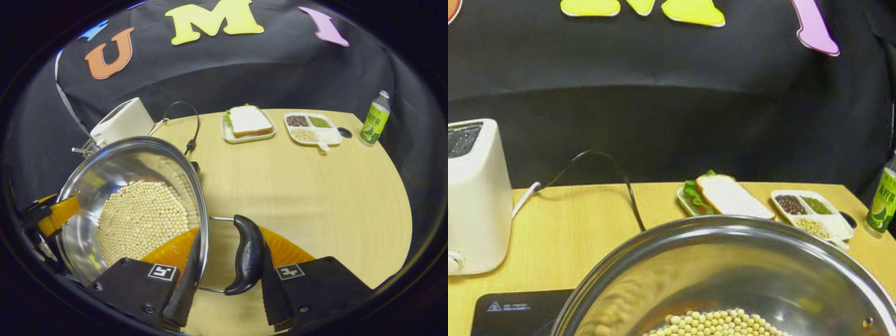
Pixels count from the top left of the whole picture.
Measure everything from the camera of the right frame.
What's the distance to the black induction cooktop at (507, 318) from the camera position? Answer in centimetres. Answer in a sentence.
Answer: Measured from the camera, the black induction cooktop at (507, 318) is 22.2 centimetres away.
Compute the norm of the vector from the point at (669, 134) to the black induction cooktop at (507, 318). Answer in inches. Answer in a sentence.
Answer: Taking depth into account, the point at (669, 134) and the black induction cooktop at (507, 318) are 21.1 inches apart.
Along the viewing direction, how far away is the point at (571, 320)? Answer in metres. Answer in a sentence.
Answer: Seen from the camera, the point at (571, 320) lies at a depth of 0.132 metres.
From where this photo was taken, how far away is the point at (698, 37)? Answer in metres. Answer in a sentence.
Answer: The point at (698, 37) lies at roughly 0.640 metres from the camera.
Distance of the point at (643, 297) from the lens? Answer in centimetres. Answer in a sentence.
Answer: The distance from the camera to the point at (643, 297) is 19.6 centimetres.
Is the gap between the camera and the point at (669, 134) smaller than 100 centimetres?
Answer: yes
